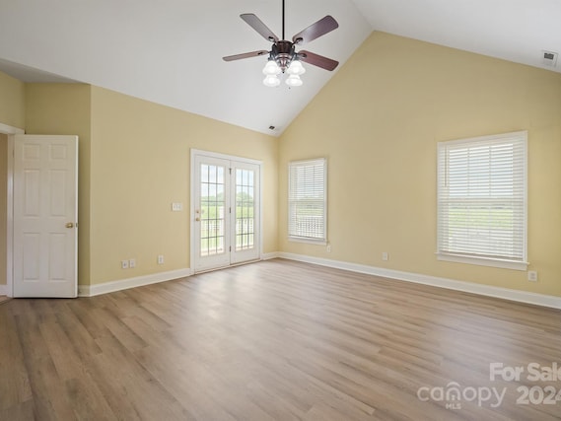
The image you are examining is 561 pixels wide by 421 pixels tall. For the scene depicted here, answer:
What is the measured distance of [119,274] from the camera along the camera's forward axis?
422 cm

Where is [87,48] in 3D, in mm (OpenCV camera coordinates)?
(-2431, -2031, 3463)

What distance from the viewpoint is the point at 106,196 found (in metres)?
4.10

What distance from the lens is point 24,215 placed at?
3.73 metres

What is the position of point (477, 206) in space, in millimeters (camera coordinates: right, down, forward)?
(2816, -56, 4039)

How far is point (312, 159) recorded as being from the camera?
6083 mm

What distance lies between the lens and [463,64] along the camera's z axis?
13.6 ft

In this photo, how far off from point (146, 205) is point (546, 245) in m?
5.68

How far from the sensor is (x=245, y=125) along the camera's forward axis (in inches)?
235

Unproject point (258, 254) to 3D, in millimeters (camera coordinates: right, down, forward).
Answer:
(-505, 1020, 6402)

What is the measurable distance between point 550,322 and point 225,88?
5.45 meters

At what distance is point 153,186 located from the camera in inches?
181

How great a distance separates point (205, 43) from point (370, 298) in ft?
14.0

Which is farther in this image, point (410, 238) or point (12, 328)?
point (410, 238)

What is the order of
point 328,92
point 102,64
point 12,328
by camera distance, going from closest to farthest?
point 12,328, point 102,64, point 328,92

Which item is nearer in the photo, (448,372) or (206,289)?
(448,372)

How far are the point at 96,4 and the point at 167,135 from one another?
77.4 inches

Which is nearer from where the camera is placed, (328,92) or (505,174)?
(505,174)

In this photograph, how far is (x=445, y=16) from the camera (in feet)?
11.2

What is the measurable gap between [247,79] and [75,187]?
319 cm

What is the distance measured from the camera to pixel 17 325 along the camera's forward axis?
2941 millimetres

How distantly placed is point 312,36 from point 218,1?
63.0 inches

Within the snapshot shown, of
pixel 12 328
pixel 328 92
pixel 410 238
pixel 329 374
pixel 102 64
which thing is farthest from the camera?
pixel 328 92
